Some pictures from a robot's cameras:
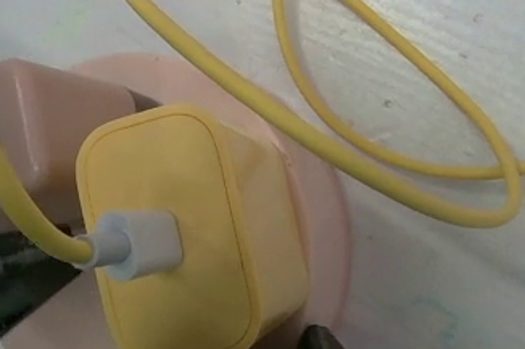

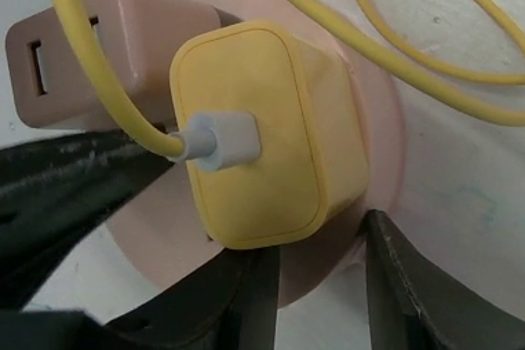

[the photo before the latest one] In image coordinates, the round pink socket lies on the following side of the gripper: left.
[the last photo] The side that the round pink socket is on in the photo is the left.
